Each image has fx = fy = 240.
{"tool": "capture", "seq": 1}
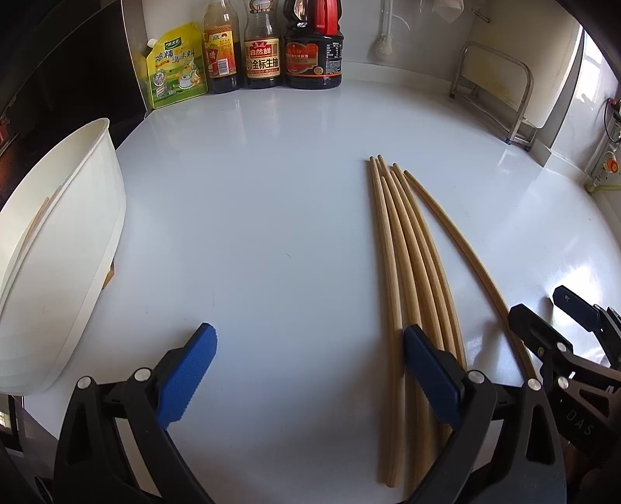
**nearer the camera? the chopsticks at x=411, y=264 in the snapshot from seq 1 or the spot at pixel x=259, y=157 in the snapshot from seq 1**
The chopsticks at x=411, y=264 in the snapshot from seq 1

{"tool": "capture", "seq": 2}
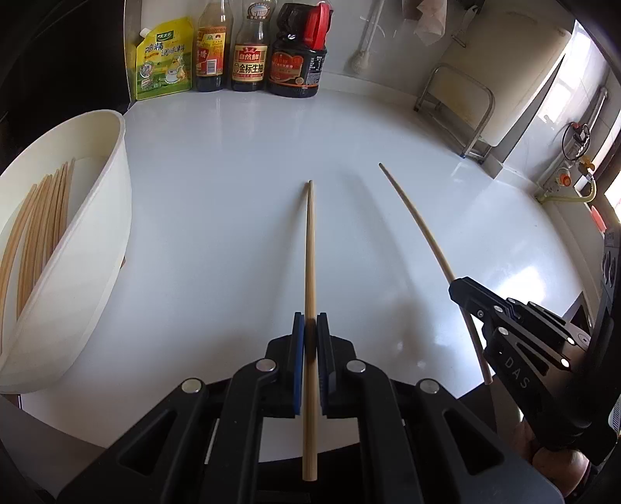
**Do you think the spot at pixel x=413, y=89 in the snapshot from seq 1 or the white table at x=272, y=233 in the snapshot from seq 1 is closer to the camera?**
The white table at x=272, y=233 in the snapshot from seq 1

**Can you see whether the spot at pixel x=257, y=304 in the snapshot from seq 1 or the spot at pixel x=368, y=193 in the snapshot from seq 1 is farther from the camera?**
The spot at pixel x=368, y=193 in the snapshot from seq 1

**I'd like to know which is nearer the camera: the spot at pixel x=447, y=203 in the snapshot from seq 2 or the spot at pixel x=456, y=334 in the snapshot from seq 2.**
The spot at pixel x=456, y=334 in the snapshot from seq 2

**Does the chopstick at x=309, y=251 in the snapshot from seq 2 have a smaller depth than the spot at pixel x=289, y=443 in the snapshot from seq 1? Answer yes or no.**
No

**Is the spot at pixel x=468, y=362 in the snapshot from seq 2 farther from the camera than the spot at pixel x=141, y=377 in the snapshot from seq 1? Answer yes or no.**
Yes

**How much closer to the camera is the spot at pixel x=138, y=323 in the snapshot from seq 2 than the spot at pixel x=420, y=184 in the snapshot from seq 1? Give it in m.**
0.050 m

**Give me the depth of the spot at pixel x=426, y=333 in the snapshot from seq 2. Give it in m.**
Approx. 0.169 m

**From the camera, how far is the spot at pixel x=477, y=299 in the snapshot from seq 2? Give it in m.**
Approx. 0.134 m

